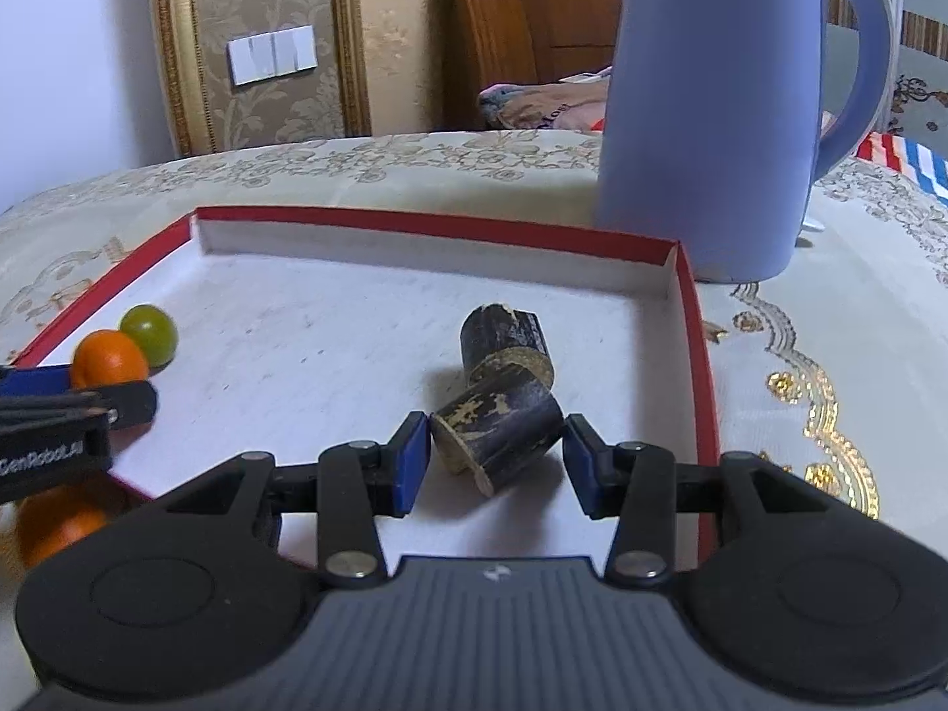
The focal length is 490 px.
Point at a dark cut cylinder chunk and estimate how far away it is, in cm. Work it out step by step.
Location: (507, 420)
Edges: (469, 389), (525, 466)
Size in pixels = sqrt((525 - 469)^2 + (466 - 389)^2) = 95 px
True size: about 2.7 cm
Depth = focal length * true size / size in pixels = 490 * 2.7 / 95 = 13.9 cm
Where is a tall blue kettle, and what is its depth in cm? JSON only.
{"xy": [715, 151], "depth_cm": 24.7}
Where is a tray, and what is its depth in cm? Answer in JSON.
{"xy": [320, 321], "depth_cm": 24.3}
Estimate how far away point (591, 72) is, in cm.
126.7
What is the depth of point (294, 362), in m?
0.22
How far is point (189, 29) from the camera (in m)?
0.64
